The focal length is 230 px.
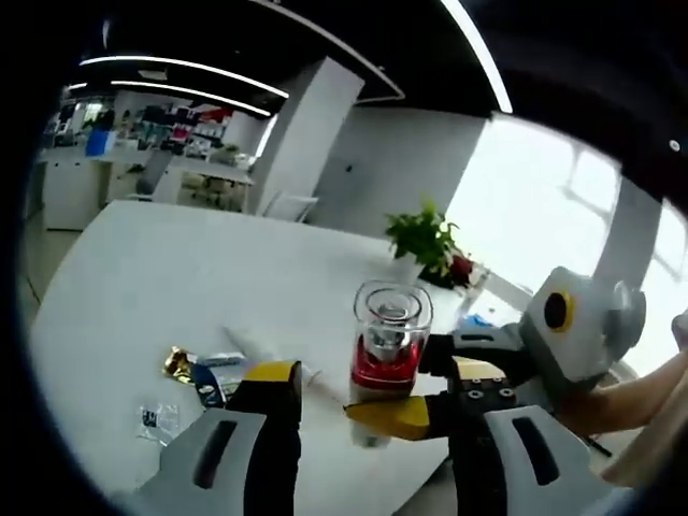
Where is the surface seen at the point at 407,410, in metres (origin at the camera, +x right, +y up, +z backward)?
(0.022, -0.080, -0.106)

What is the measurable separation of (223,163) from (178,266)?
394.5cm

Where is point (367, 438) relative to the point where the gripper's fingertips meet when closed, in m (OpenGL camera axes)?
(0.002, -0.089, -0.020)

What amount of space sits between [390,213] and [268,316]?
2.486 m

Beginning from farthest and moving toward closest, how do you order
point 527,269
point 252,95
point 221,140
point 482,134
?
point 221,140 → point 252,95 → point 482,134 → point 527,269

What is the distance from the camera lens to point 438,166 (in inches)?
94.32

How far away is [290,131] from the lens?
2.185 meters

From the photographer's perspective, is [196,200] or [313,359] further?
[196,200]

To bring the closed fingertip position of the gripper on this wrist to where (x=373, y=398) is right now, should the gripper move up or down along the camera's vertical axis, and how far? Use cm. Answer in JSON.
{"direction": "down", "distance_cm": 2.5}

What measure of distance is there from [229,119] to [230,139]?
0.571 m

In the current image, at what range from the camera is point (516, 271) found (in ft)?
6.220

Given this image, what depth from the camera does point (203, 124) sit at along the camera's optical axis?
381.7cm

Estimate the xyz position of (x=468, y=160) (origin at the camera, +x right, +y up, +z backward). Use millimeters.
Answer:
(1131, 1164, -2185)

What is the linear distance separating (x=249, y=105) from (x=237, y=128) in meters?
0.693

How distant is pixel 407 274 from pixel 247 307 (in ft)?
2.505

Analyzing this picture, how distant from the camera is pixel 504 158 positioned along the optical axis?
1.931 m

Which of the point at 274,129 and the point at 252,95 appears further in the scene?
the point at 252,95

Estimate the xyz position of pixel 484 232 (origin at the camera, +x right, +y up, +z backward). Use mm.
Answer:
(1206, 328, -2116)

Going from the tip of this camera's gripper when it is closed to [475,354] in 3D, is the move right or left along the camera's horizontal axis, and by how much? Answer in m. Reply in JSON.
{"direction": "right", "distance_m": 0.082}

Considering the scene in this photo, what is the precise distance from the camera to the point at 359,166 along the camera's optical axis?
3058 mm

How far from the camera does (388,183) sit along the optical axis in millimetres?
2774

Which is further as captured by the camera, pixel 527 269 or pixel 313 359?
pixel 527 269

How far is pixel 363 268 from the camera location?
3.197 feet

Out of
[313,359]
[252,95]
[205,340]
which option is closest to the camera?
[205,340]

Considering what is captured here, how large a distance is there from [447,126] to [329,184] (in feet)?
6.487

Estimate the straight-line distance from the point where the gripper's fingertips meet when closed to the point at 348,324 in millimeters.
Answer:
434

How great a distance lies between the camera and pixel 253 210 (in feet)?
8.242
